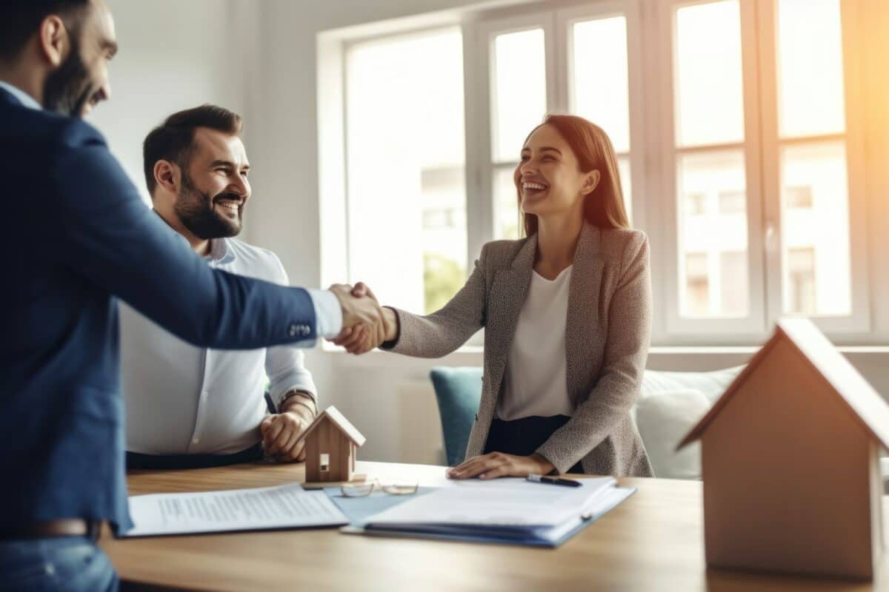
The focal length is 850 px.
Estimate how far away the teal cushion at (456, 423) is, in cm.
309.4
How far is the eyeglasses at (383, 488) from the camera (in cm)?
141.1
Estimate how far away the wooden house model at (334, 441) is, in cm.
151.5
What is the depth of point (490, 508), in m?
1.176
